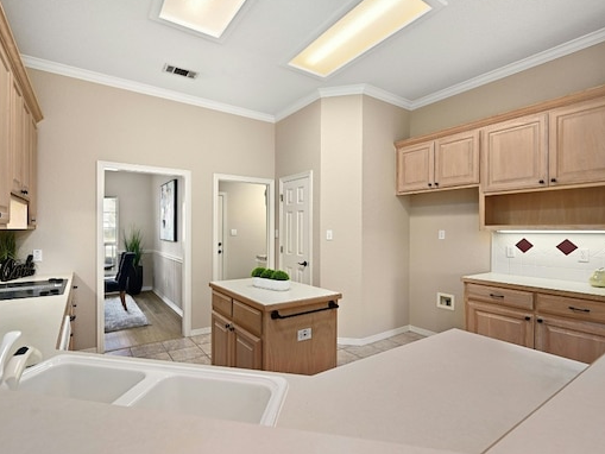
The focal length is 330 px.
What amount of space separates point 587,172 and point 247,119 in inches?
140

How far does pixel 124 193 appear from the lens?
6.50 meters

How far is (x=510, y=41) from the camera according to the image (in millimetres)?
2996

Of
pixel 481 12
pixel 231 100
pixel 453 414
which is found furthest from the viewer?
pixel 231 100

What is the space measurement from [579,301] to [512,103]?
197 cm

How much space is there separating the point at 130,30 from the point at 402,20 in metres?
2.23

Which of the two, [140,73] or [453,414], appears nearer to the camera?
[453,414]

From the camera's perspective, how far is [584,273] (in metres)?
3.00

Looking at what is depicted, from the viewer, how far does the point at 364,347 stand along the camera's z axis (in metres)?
3.73

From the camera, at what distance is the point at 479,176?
11.0 ft

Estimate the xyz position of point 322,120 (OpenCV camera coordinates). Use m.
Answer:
(0.22, -1.24, 3.91)

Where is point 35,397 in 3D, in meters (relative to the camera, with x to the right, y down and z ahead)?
(-0.32, 0.20, 0.36)

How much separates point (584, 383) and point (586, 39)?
3612 mm

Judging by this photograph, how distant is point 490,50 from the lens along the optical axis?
3134 mm

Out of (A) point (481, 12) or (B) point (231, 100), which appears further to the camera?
(B) point (231, 100)

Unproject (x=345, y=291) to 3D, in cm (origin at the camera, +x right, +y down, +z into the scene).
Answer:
(48, 75, 382)

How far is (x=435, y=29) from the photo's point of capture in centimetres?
278

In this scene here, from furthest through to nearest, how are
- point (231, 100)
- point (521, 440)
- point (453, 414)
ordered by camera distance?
point (231, 100) → point (453, 414) → point (521, 440)

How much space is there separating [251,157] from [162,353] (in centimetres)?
266

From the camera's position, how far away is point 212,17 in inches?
102

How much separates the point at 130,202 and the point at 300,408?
694 cm

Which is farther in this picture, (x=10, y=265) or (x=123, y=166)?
(x=123, y=166)

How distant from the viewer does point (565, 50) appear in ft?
10.2
